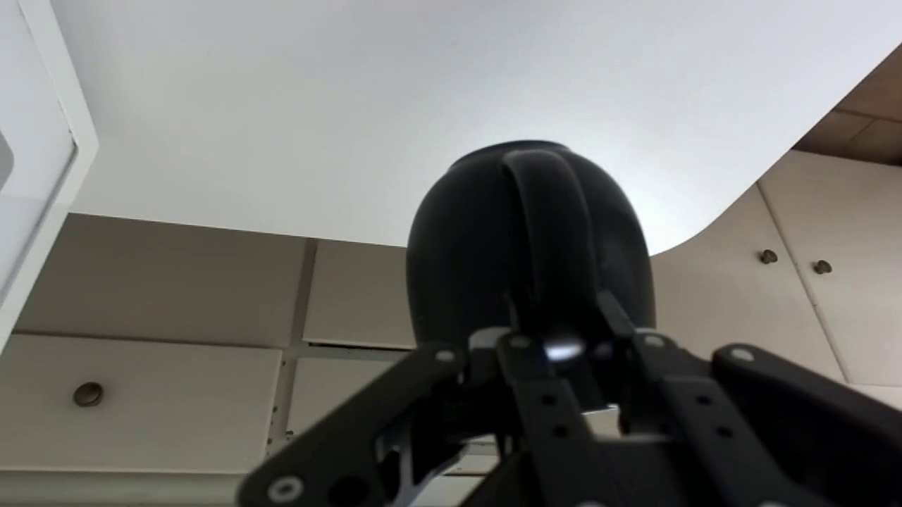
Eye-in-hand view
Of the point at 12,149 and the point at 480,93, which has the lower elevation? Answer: the point at 480,93
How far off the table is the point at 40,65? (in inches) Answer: roughly 1.3 in
